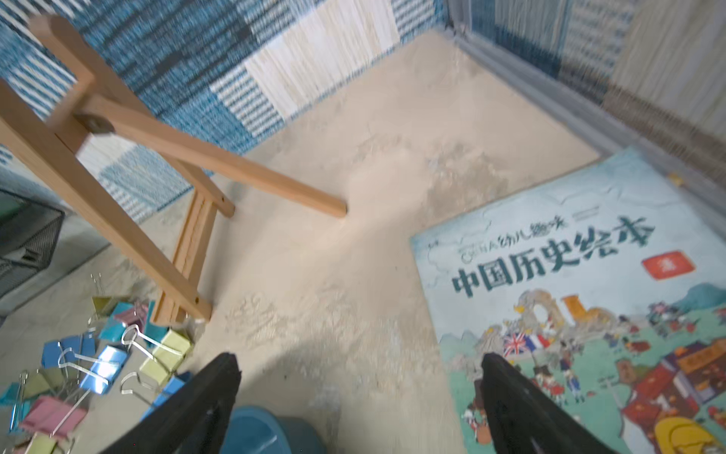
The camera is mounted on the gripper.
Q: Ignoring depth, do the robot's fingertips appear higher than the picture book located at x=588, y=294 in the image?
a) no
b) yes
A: a) no
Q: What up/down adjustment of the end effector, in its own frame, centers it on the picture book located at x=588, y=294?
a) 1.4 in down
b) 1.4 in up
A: a) 1.4 in down
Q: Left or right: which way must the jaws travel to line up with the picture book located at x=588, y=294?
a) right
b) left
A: a) right
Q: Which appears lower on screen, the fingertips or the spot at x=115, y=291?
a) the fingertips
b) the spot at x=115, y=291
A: a) the fingertips
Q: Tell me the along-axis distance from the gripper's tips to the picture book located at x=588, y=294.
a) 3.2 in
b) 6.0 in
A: a) 3.2 in
